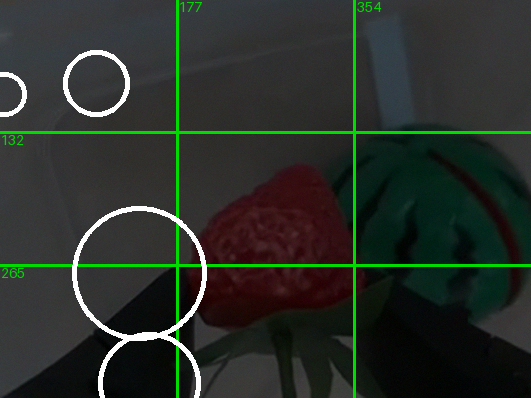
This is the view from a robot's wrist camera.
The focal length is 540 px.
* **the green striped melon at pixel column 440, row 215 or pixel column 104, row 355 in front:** pixel column 104, row 355
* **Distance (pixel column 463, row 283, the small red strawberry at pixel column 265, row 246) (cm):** 6.9
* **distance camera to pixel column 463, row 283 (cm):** 13.6
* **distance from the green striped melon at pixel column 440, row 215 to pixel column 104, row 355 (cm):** 9.3
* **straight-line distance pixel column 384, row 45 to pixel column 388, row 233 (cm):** 7.3
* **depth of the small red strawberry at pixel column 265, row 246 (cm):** 8.9
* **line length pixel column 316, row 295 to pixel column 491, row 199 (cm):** 7.0
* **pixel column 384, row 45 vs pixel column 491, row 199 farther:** pixel column 384, row 45
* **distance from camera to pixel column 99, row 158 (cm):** 16.6
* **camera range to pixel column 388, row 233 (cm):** 13.6
